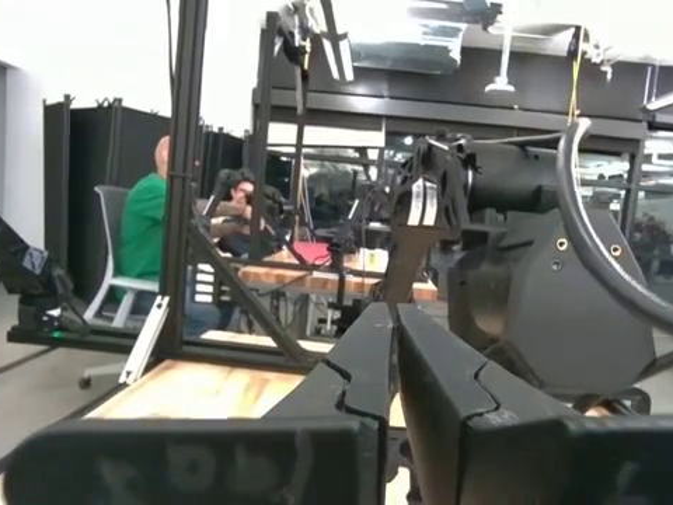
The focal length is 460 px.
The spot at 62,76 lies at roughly 367.3 centimeters from the camera.
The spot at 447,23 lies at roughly 329.2 centimeters from the camera.
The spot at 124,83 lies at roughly 364.1 centimeters from the camera.
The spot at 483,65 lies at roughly 399.5 centimeters from the camera.
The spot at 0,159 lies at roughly 374.7 centimeters from the camera.
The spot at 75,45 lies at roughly 365.7 centimeters from the camera.
